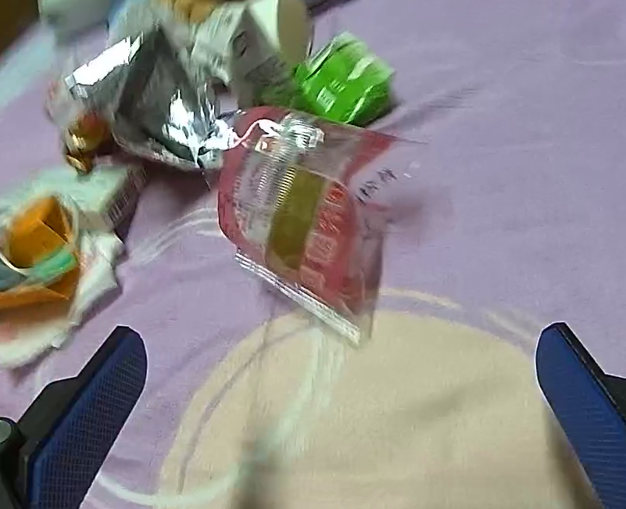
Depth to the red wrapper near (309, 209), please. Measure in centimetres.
Depth: 16 centimetres.
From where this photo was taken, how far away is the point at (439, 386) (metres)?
0.15 metres, roughly.
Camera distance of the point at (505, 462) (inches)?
About 5 inches.
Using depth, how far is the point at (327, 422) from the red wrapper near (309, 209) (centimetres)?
Best guess: 7 centimetres.
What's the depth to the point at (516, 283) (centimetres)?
That's 16 centimetres.
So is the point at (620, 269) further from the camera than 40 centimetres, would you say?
No.
